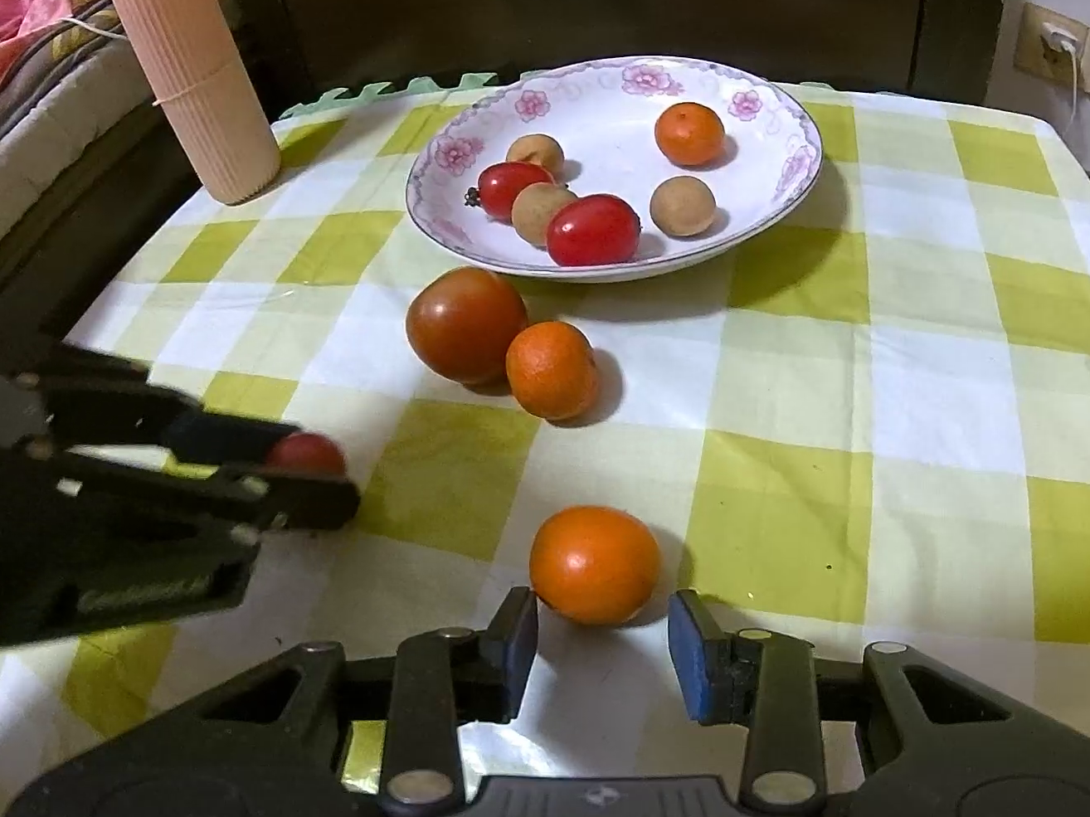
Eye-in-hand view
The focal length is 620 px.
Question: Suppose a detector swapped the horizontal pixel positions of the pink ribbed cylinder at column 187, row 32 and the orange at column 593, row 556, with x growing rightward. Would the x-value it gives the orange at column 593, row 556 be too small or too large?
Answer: Too small

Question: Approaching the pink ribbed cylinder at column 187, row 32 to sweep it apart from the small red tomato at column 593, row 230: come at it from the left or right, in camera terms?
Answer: Right

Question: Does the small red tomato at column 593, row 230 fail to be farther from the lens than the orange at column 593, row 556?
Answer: No

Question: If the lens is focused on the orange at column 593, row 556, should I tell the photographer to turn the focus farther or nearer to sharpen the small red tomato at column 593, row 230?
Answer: Farther

